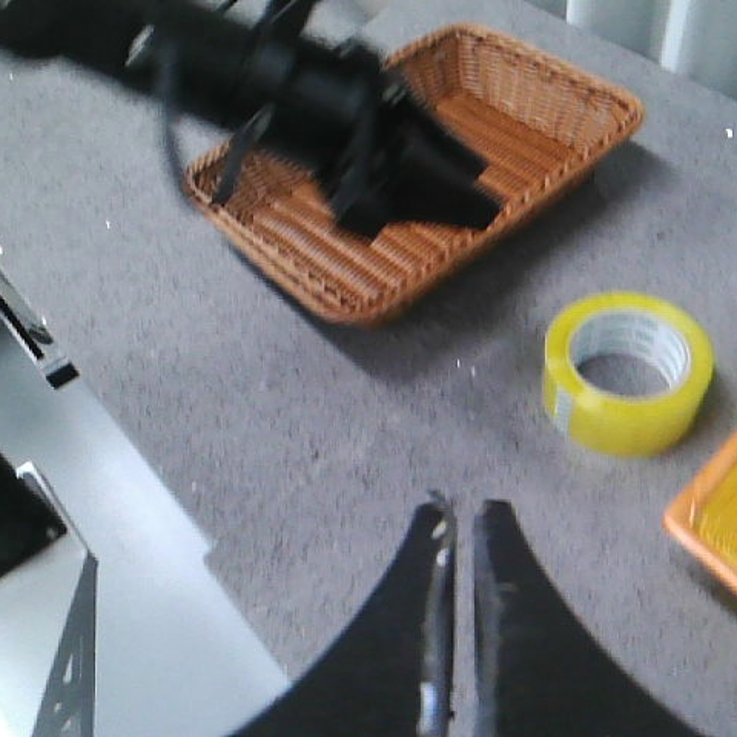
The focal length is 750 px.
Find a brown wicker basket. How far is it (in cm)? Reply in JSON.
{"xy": [544, 118], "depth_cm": 70.3}
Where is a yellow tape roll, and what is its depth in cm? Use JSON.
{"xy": [625, 323], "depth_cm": 54.3}
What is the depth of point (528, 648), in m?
0.075
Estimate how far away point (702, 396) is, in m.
0.489
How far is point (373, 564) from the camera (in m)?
0.473
